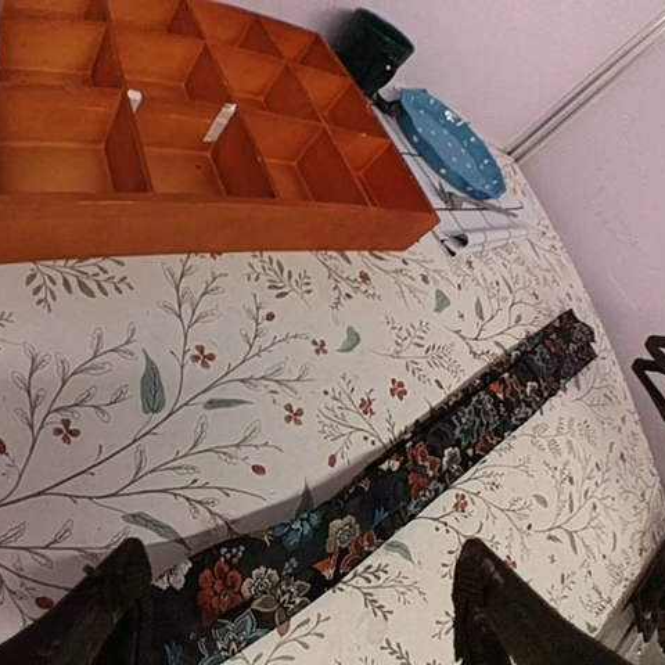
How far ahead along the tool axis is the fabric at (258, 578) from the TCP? 69 millimetres
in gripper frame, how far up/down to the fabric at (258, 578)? 109 millimetres down
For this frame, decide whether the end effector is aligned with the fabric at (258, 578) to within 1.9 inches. nope
